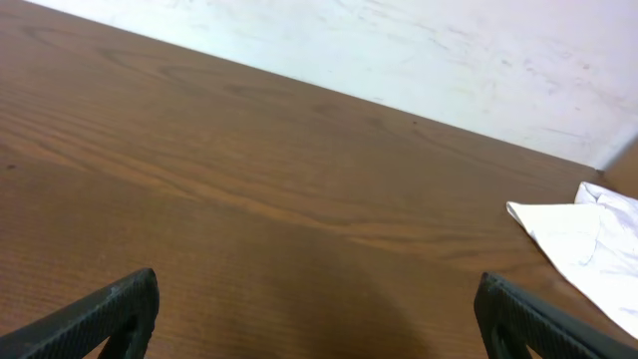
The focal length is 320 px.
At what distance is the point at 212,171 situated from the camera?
0.337 m

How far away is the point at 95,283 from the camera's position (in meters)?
0.218

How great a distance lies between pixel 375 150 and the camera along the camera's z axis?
460 mm

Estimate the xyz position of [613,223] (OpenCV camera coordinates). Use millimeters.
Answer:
(407, 63, 439)

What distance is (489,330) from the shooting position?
88mm

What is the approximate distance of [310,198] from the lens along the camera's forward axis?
0.344 metres

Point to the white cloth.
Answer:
(588, 240)

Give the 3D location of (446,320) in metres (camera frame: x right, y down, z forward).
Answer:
(0.108, 0.119, 0.268)

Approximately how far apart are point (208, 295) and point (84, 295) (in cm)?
7.8

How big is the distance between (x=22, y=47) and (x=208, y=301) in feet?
1.490

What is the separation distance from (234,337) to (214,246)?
7.7 cm

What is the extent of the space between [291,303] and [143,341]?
0.166 m

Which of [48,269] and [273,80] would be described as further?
[273,80]

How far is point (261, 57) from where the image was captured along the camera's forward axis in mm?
567

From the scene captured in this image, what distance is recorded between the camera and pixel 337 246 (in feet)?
0.985

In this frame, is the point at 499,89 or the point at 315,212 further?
the point at 499,89

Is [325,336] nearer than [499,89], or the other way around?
[325,336]

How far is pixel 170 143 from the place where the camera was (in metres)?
0.355
